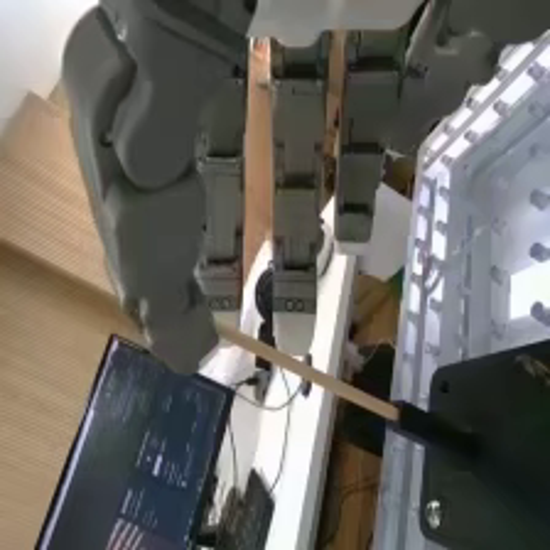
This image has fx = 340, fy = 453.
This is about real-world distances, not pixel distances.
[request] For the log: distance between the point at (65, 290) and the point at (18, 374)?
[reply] roughly 49 centimetres
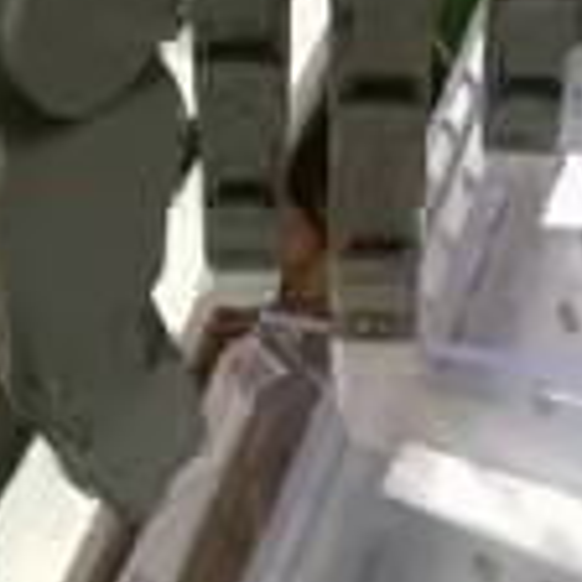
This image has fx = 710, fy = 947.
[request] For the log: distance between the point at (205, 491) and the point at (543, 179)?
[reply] roughly 16 centimetres
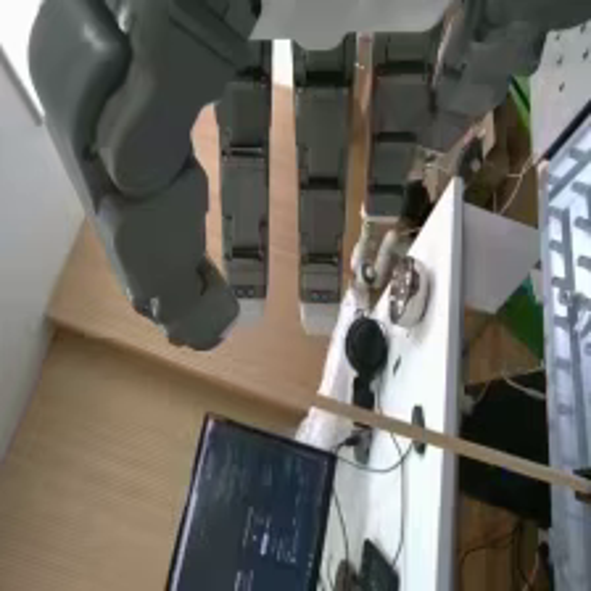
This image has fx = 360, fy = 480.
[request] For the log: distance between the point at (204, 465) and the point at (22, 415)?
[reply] roughly 225 centimetres
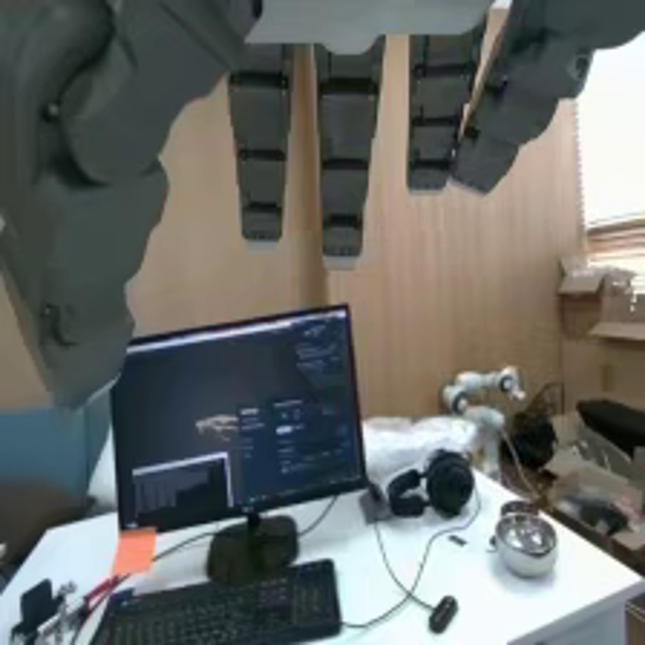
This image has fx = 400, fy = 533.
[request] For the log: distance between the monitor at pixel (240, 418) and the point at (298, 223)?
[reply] roughly 189 centimetres
